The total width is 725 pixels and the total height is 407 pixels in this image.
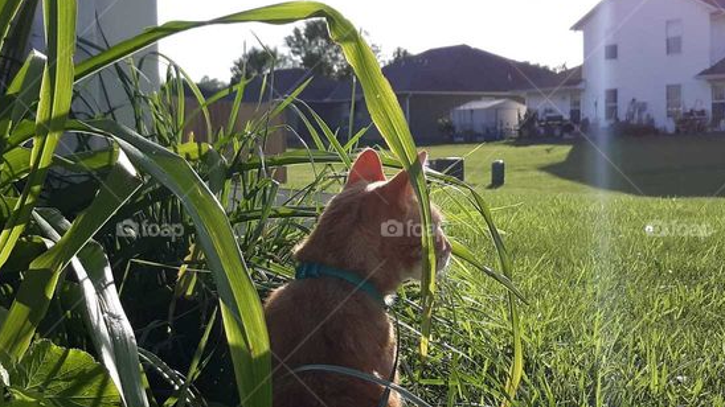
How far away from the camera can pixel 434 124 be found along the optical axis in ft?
140

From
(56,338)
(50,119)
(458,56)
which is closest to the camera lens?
(50,119)

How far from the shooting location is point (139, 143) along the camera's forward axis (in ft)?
4.49

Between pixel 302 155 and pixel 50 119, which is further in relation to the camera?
pixel 302 155

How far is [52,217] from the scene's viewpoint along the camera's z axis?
1.70 meters

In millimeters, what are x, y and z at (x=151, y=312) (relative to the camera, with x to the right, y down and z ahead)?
(-578, 299, 2381)

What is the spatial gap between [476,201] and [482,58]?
4719 centimetres

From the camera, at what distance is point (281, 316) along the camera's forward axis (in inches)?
73.6

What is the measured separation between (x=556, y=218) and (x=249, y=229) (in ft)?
18.6

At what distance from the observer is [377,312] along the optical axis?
1.96 m

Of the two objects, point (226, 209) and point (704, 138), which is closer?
point (226, 209)

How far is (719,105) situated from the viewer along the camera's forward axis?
33.7 m

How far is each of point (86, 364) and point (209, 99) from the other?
54.1 inches

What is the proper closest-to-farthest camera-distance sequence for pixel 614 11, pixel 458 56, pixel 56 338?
pixel 56 338 → pixel 614 11 → pixel 458 56

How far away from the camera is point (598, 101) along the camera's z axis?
39.1m

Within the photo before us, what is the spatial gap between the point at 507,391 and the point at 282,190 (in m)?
1.42

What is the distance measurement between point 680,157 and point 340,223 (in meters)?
24.5

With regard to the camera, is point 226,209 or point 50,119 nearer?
point 50,119

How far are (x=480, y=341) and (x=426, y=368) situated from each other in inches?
8.5

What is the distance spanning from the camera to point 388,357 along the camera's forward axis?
1923 mm

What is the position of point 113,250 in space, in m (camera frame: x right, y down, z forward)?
(-0.67, 0.13, 2.32)

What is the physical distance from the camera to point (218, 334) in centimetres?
227

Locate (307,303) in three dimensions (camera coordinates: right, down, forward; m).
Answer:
(-0.12, 0.22, 1.88)
